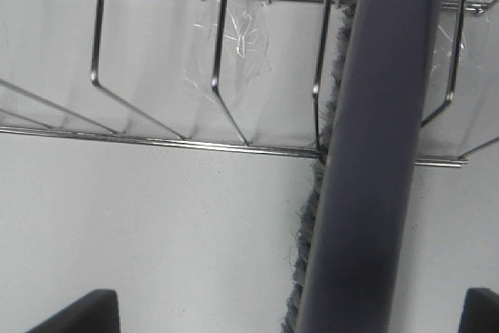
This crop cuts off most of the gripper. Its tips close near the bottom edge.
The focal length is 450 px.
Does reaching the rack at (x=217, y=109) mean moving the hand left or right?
left
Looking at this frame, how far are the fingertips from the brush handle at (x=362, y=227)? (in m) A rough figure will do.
about 0.04 m
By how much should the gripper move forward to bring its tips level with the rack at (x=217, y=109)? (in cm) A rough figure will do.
about 16 cm
